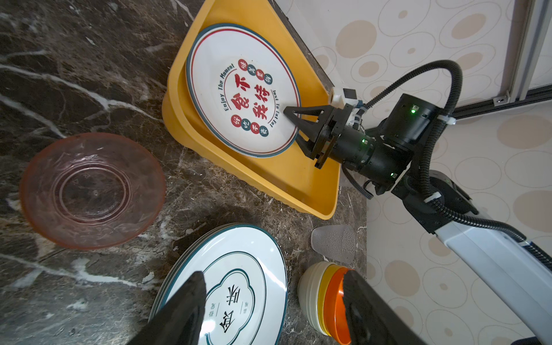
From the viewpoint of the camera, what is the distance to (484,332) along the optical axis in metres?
0.521

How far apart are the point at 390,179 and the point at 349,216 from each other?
1.142 feet

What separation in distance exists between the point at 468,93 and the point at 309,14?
571mm

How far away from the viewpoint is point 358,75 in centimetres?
63.7

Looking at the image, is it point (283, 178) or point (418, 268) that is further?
point (418, 268)

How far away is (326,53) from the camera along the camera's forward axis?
581 mm

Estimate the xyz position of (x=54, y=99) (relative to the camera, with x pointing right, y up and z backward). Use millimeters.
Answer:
(-195, 62, -172)

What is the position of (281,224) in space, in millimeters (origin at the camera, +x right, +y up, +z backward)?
(16, -93, -378)

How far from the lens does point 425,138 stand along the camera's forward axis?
0.868 ft

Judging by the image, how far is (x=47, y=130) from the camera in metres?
0.167

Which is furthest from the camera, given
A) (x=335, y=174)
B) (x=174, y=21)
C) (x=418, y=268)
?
(x=418, y=268)

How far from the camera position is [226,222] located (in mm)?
290

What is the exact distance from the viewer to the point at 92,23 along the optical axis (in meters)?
0.197

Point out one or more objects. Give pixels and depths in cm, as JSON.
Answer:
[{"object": "greyish cup", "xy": [333, 243], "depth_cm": 39.7}, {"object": "mustard-yellow plastic bin", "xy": [298, 185], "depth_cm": 42.4}, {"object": "translucent pinkish dish", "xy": [91, 191], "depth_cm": 18.4}]

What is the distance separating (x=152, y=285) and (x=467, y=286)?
81.2 centimetres

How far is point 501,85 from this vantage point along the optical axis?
22.72 inches

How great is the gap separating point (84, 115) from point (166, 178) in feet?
0.302

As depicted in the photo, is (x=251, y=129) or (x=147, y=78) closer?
(x=147, y=78)
